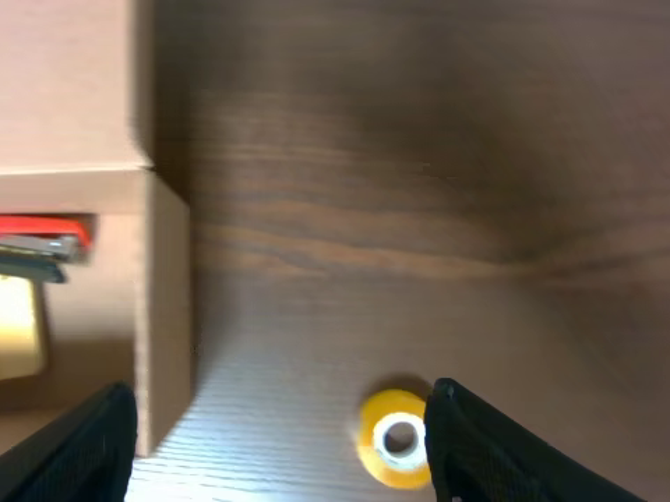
[request] Camera view: the tape roll left or right of the gripper? Tell me briefly.
[reply] Right, I think.
[request] How far is the tape roll beyond where the jaws currently end, along the gripper axis? Give it in metres. Tell me briefly.
[reply] 0.145m in the pointing direction.
